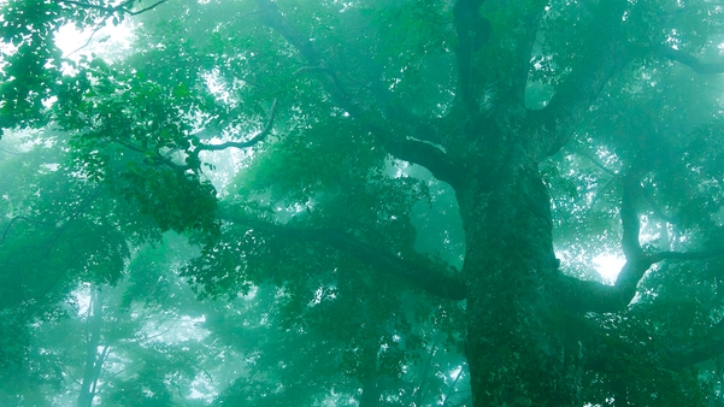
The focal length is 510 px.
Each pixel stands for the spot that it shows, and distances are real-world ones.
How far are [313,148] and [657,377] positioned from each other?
26.5ft

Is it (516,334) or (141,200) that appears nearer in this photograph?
(516,334)

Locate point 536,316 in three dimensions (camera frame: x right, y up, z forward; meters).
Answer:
(2.08, -1.34, 5.91)

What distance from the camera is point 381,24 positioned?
13317mm

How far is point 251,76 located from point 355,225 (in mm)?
4798

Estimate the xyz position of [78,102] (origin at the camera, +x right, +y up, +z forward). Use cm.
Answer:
(-387, 139, 743)

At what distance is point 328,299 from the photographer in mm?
12238

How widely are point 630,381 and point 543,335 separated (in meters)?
2.85

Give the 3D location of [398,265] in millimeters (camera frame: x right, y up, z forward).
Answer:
(686, -1140, 9374)

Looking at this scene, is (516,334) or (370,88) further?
(370,88)

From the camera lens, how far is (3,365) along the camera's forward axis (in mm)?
13291

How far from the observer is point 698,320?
400 inches

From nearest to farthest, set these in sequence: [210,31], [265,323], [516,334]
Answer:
1. [516,334]
2. [210,31]
3. [265,323]

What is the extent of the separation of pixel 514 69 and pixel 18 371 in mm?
20844

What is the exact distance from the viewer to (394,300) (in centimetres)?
1145

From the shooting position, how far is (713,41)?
16.4 m

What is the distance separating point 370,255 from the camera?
1004cm

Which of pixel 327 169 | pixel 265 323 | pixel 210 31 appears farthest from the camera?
pixel 265 323

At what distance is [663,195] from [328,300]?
35.4 ft

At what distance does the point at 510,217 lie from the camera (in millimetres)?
7074

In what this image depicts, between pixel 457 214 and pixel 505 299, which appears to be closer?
pixel 505 299

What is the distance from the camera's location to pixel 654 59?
14.4 meters

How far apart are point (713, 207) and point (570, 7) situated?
23.1 ft
